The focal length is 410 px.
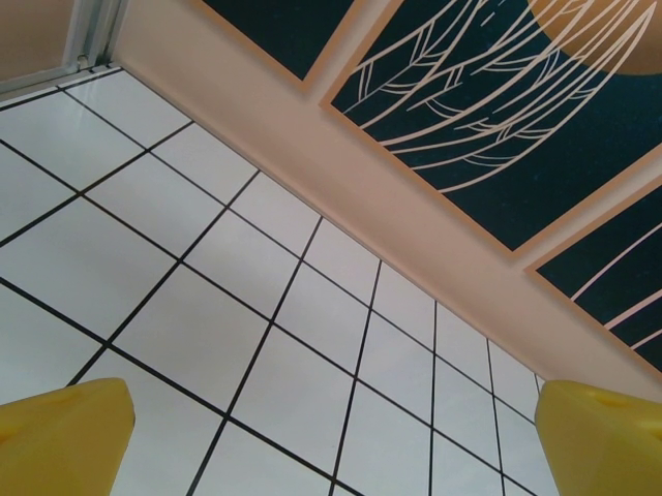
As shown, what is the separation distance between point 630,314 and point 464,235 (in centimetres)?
25.8

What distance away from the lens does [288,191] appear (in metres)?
0.53

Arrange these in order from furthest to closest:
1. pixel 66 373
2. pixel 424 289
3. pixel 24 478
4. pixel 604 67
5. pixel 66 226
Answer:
pixel 424 289 > pixel 604 67 > pixel 66 226 > pixel 66 373 > pixel 24 478

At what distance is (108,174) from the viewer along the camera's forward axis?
1.239 feet

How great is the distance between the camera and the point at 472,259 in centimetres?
56.6

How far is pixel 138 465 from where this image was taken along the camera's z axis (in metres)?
0.25

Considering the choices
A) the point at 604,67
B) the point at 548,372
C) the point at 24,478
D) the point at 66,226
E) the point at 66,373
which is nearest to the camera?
the point at 24,478

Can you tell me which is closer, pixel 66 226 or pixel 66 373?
pixel 66 373

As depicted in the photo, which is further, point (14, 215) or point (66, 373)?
point (14, 215)

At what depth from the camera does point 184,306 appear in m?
0.34

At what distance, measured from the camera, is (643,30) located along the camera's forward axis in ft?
1.27

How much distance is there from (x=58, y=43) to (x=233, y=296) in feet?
1.21

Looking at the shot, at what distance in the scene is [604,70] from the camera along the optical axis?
41.1cm

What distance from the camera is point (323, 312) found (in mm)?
430

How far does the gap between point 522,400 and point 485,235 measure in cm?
22.8

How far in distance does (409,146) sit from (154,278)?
32.9cm

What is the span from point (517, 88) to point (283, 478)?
439 mm

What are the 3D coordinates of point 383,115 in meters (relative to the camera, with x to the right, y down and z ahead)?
(0.065, -0.161, 0.487)

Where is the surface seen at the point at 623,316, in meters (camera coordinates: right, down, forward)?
(0.408, 0.092, 0.562)

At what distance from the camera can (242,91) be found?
51.0cm

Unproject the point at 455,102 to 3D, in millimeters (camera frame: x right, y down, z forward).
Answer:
(143, -167, 461)

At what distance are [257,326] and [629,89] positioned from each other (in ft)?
1.45

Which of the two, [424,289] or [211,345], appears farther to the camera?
[424,289]
